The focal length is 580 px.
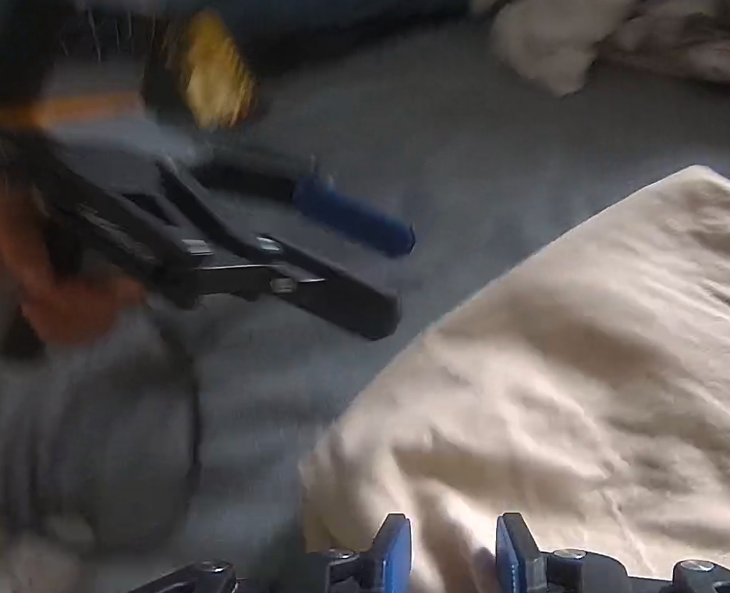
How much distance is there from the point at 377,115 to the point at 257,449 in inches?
14.15

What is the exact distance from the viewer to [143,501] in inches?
11.06

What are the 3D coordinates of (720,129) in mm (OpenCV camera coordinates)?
(268, -142, 382)

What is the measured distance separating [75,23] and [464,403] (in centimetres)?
20.1

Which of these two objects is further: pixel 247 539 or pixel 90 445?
pixel 90 445

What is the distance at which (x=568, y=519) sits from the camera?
0.170 metres

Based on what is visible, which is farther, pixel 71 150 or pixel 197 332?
pixel 197 332

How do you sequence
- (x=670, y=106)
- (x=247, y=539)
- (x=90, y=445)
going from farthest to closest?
(x=670, y=106)
(x=90, y=445)
(x=247, y=539)

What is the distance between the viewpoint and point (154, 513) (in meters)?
0.272

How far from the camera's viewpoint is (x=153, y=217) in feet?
0.578

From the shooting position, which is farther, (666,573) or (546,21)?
(546,21)

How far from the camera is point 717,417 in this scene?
0.178m

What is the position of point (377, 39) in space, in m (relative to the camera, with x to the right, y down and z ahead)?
(0.005, -0.345, 0.727)

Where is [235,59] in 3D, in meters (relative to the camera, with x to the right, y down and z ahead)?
(-0.158, -0.282, 0.640)

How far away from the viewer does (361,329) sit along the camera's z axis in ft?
0.633

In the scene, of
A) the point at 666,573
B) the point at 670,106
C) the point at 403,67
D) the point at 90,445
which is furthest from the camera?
the point at 403,67

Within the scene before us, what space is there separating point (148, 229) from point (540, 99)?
419 millimetres

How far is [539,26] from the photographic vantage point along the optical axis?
52.2cm

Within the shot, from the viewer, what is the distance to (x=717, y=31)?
43.2 centimetres

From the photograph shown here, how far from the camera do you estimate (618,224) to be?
24.8 cm

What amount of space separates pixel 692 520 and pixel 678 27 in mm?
472

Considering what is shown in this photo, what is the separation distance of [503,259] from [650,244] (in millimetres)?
102

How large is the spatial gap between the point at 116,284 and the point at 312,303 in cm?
10.3
